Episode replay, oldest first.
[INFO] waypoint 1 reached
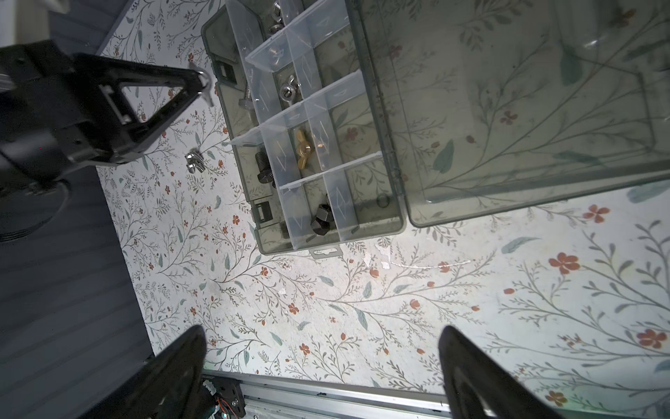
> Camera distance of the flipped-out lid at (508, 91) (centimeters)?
Approximately 21 cm
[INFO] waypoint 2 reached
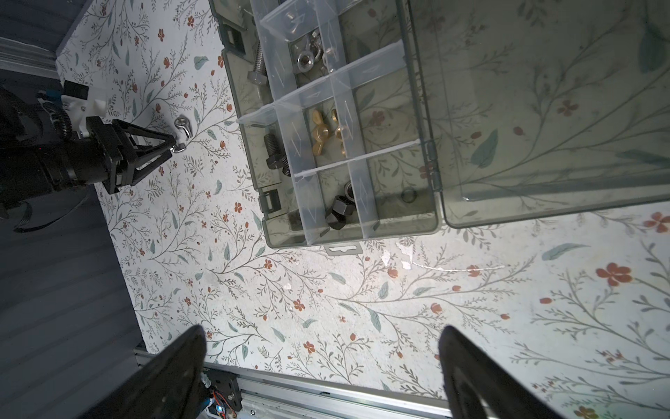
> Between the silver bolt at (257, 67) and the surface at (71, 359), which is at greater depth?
The surface at (71, 359)
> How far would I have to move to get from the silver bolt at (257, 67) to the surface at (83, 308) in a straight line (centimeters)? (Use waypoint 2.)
Approximately 71 cm
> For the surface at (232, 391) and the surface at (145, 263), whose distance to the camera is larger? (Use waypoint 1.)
The surface at (145, 263)
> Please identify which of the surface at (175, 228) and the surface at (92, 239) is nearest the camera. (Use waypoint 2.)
The surface at (175, 228)
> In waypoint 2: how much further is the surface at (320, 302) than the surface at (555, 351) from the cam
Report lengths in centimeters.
Approximately 11 cm
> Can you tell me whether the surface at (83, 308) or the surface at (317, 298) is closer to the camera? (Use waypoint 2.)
The surface at (317, 298)
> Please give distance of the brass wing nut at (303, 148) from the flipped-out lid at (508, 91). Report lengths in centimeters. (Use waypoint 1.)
Approximately 22 cm
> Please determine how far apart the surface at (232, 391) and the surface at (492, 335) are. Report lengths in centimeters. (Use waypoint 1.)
Approximately 48 cm
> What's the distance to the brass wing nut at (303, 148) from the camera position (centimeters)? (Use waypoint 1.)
Approximately 30 cm
